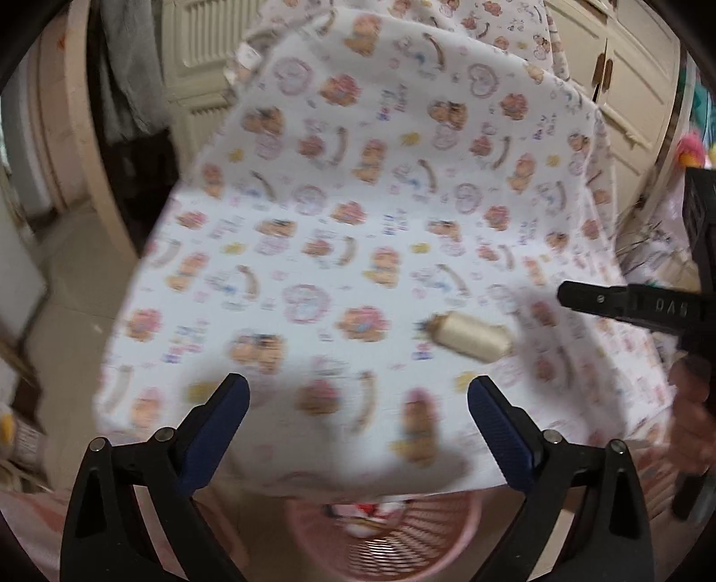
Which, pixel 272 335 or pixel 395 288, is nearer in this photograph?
pixel 272 335

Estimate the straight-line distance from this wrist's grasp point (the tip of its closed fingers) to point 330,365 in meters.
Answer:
0.038

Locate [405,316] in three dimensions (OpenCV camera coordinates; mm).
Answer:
(35, 13, 195)

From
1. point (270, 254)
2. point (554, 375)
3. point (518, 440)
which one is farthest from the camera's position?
point (270, 254)

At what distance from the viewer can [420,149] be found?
0.766 feet

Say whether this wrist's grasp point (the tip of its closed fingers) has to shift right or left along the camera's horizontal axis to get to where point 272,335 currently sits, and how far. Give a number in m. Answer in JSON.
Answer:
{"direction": "left", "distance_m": 0.055}

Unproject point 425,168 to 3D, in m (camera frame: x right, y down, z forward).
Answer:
(0.070, -0.131, 0.248)

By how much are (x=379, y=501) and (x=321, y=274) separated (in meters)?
0.164

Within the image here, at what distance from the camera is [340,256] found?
230mm

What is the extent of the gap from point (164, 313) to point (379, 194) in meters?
0.228

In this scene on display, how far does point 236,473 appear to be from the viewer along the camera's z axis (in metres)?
0.118

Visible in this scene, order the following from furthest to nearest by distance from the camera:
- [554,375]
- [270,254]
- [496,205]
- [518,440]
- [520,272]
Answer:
1. [496,205]
2. [520,272]
3. [270,254]
4. [554,375]
5. [518,440]

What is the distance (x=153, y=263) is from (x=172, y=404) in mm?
137

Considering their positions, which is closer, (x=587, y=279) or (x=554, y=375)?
(x=554, y=375)

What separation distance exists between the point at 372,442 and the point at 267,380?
0.231ft

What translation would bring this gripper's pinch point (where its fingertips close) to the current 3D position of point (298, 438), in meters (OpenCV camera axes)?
(-0.031, 0.040, 0.002)

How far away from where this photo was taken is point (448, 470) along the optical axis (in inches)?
4.96

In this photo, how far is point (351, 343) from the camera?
0.176 meters

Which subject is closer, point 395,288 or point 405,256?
point 395,288

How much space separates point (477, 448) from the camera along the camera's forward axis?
13.4 cm

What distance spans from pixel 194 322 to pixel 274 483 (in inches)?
4.80

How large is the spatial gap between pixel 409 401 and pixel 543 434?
9.5 centimetres

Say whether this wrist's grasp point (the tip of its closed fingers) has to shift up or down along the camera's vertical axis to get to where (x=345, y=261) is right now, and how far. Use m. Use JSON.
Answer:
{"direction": "up", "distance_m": 0.065}

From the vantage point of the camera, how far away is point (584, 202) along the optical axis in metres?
0.252

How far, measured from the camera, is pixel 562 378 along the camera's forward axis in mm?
167

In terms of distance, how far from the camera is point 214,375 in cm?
14.9

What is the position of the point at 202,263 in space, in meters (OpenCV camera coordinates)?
(-0.134, -0.031, 0.210)
